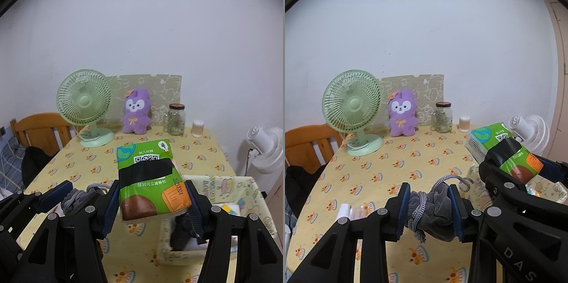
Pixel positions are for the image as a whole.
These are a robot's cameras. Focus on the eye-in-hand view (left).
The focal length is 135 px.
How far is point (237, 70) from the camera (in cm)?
51.6
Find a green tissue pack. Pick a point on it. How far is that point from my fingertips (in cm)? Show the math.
Where the fingertips would meet: at (153, 186), depth ≈ 12.9 cm
Green tissue pack: at (151, 179), depth ≈ 10.2 cm
Ahead = object depth − fingertip depth = 10.2 − 12.9 = -2.7 cm
Right of the fingertips ≈ -0.2 cm
Down from the fingertips ≈ -1.3 cm
Total distance = √(ahead² + right² + down²) = √((-2.7)² + (-0.2)² + (-1.3)²) = 3.0 cm
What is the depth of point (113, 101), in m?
0.67
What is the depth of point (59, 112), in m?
0.39
